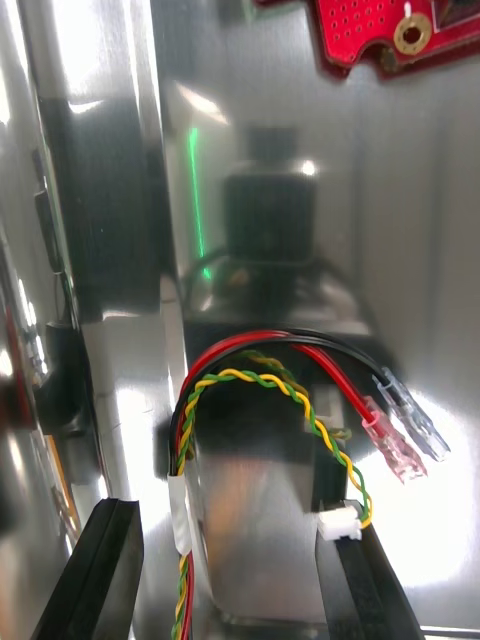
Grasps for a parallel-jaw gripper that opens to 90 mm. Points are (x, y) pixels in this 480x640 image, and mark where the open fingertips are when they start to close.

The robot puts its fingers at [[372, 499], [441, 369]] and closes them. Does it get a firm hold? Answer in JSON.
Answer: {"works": false, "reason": "slips"}

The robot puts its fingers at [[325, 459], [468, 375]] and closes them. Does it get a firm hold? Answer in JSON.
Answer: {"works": true}

